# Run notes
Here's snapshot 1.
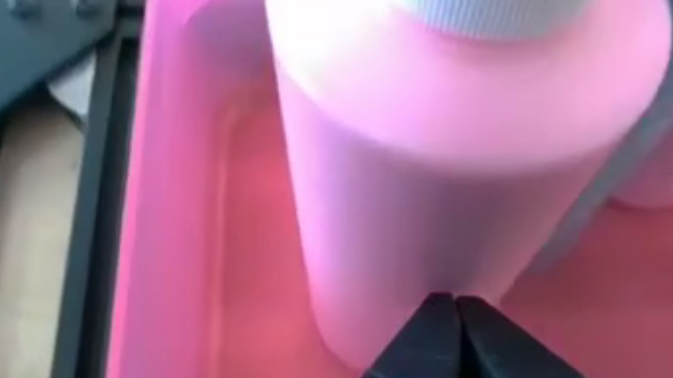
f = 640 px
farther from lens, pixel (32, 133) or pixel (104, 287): pixel (32, 133)
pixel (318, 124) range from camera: 7.9 cm
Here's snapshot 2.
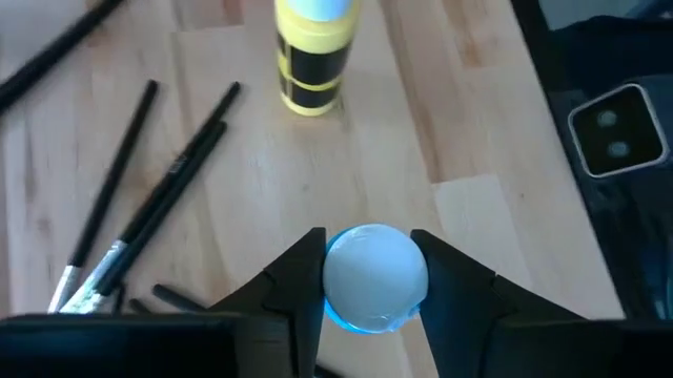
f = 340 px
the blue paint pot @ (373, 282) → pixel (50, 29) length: 23.1 cm
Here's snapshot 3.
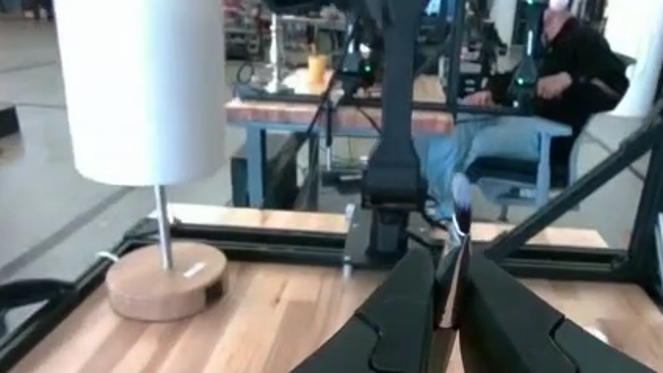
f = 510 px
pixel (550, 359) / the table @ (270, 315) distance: 57.9 cm
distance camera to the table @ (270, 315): 61.5 cm
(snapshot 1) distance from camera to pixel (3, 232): 21.0 cm
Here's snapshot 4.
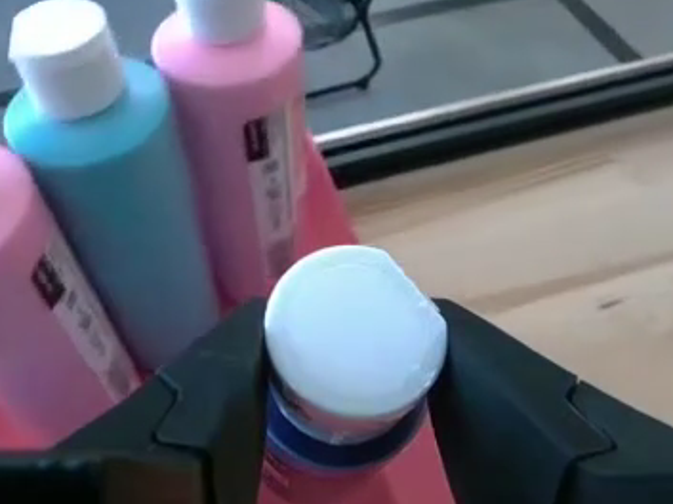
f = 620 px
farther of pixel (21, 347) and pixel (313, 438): pixel (21, 347)
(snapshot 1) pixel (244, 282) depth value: 20.1 cm
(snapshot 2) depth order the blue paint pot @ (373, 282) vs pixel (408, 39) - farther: pixel (408, 39)
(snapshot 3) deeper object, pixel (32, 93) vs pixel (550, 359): pixel (32, 93)
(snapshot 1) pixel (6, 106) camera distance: 20.9 cm
